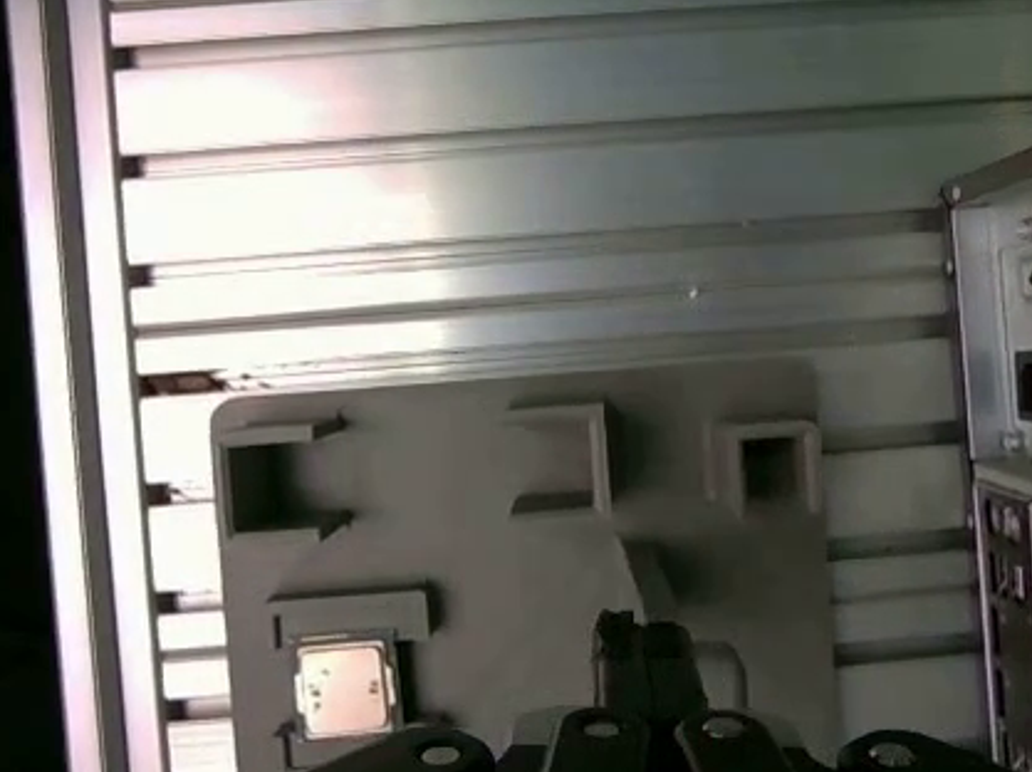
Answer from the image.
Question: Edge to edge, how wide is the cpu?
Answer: About 34 millimeters.

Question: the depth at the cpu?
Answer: About 340 millimeters.

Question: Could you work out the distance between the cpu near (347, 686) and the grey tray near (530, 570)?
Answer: About 75 millimeters.

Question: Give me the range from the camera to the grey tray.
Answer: About 354 millimeters.

